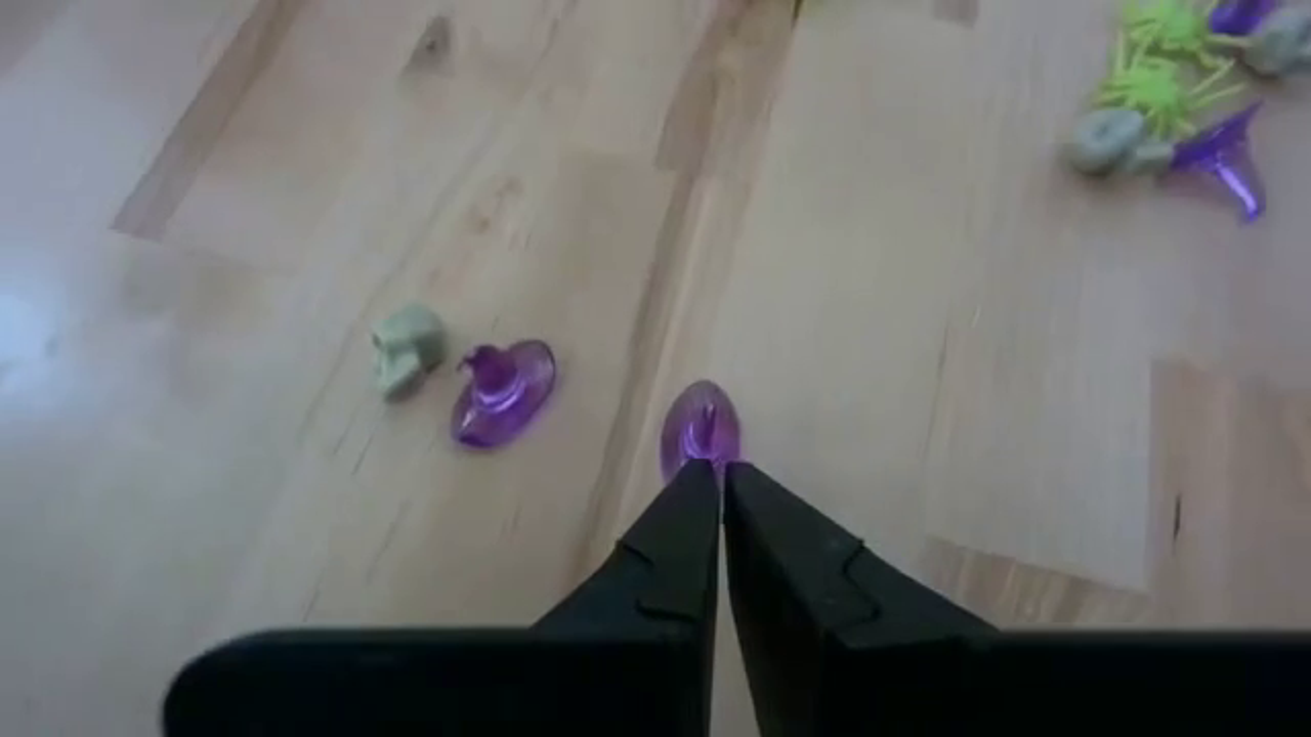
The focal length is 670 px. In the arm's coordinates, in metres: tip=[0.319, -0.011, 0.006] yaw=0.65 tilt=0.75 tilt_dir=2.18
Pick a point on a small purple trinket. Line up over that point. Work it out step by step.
Small purple trinket: pixel (699, 428)
Going straight down, the gripper lands at: (714, 507)
Gap right in the picture ≈ -0.002 m
Gap up in the picture ≈ 0.014 m
Picture right, in the arm's axes = (cos(yaw), sin(yaw)) = (cos(0.65), sin(0.65)) = (0.796, 0.605)
Picture up, in the arm's axes = (-sin(yaw), cos(yaw)) = (-0.605, 0.796)
Move = gap right · picture right + gap up · picture up = -0.002 · (0.796, 0.605) + 0.014 · (-0.605, 0.796) = (-0.010, 0.010) m
Target = tip + move = (0.319, -0.011) + (-0.010, 0.010) = (0.309, -0.001) m
Length of the move = √((-0.010)² + 0.010²) = 0.014 m
Lined up already (within 0.02 m)? 0.014 < 0.02, so yes
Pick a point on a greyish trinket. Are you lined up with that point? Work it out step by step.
Greyish trinket: pixel (410, 351)
Going straight down, the gripper lands at: (714, 507)
Gap right in the picture ≈ -0.056 m
Gap up in the picture ≈ 0.027 m
Picture right, in the arm's axes = (cos(yaw), sin(yaw)) = (cos(0.65), sin(0.65)) = (0.796, 0.605)
Picture up, in the arm's axes = (-sin(yaw), cos(yaw)) = (-0.605, 0.796)
Move = gap right · picture right + gap up · picture up = -0.056 · (0.796, 0.605) + 0.027 · (-0.605, 0.796) = (-0.061, -0.012) m
Target = tip + move = (0.319, -0.011) + (-0.061, -0.012) = (0.258, -0.023) m
Length of the move = √((-0.061)² + (-0.012)²) = 0.062 m
Lined up (within 0.02 m)? 0.062 ≥ 0.02, so no
